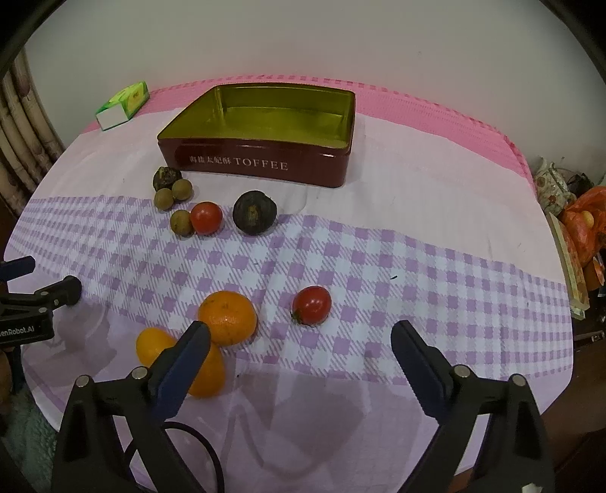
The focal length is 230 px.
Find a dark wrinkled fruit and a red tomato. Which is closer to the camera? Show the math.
Dark wrinkled fruit: at (255, 211), depth ≈ 18.8 cm
Red tomato: at (312, 303), depth ≈ 15.6 cm
Comparison: 15.6 < 18.8
Closer: red tomato
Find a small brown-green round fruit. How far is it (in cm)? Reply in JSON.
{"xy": [181, 226], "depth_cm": 18.8}
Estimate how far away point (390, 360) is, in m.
0.15
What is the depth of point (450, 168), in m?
0.27
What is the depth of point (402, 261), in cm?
19.4
